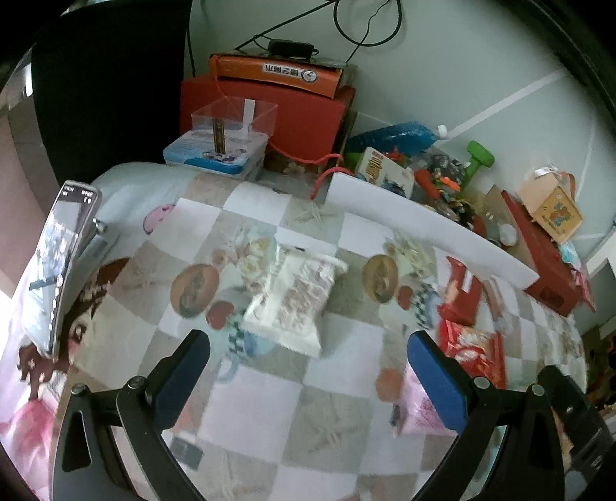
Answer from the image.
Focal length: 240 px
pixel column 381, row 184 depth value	13.4 in
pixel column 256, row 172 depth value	14.4 in
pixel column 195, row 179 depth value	9.5 in
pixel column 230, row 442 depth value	4.9 in
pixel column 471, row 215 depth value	15.8 in
